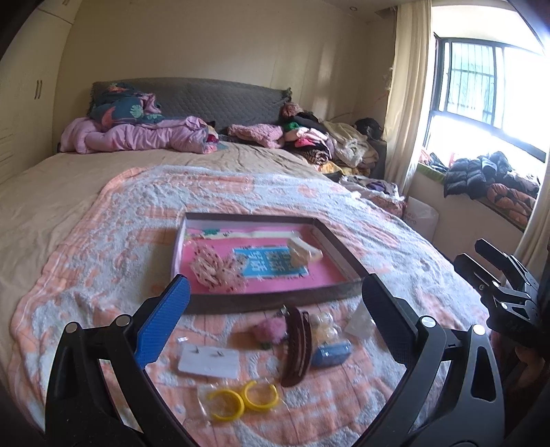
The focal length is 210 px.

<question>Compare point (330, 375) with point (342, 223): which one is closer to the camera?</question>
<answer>Point (330, 375).</answer>
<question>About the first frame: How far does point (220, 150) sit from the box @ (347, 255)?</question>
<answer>Approx. 119.1 cm.</answer>
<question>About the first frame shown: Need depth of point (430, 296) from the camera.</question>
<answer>Approx. 34.1 cm.</answer>
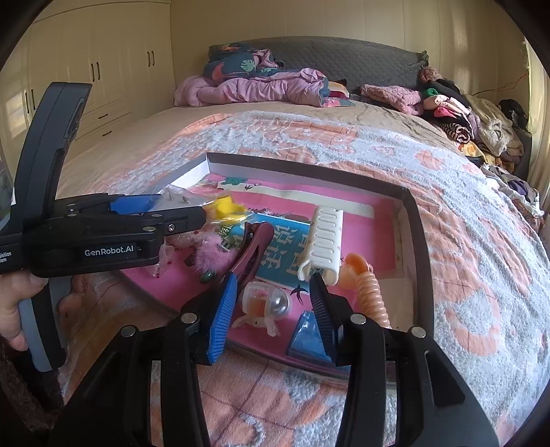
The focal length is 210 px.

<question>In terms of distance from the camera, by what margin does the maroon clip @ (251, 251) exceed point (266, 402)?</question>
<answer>Approx. 6.1 cm.</answer>
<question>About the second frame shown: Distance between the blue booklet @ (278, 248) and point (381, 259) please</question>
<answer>Approx. 10.0 cm.</answer>
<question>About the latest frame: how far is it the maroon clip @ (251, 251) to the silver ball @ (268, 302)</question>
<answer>Approx. 5.4 cm.</answer>
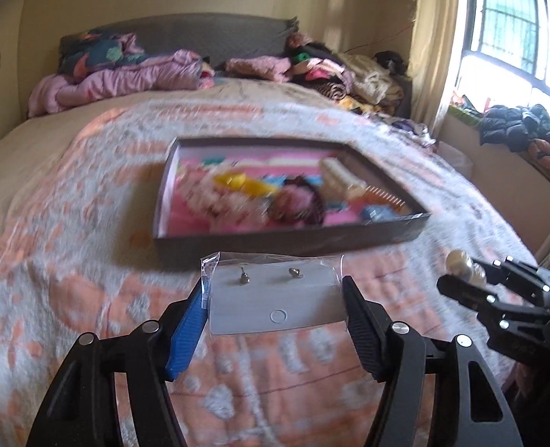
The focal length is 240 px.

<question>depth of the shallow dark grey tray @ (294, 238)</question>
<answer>Approx. 19.5 cm.</answer>
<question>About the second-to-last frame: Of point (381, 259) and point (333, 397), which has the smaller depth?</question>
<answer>Point (333, 397).</answer>
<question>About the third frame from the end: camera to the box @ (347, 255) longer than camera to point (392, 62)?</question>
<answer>No.</answer>
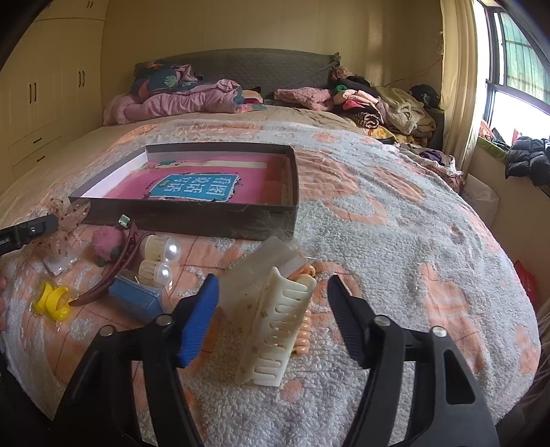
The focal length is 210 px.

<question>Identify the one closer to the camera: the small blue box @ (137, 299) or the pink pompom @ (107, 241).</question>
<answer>The small blue box.</answer>
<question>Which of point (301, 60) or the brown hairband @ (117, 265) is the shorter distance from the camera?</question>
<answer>The brown hairband @ (117, 265).</answer>
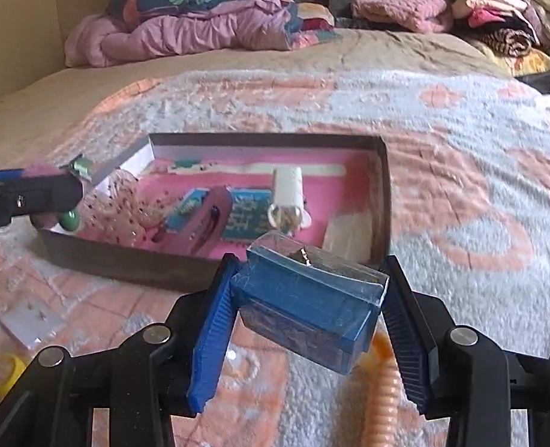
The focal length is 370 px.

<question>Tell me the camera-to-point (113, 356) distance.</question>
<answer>Approx. 7.0 cm.</answer>
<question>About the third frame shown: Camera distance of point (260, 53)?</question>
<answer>Approx. 160.8 cm.</answer>
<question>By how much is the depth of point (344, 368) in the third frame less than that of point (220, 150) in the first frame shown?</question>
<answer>118.7 cm.</answer>
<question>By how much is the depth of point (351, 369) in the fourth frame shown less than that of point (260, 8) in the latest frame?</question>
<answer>109.3 cm.</answer>
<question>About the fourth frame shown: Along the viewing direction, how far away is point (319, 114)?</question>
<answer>Approx. 122.6 cm.</answer>
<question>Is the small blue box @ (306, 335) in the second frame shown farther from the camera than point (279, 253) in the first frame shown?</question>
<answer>No.</answer>
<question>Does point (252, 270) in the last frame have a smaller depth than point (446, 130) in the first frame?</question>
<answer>Yes.</answer>
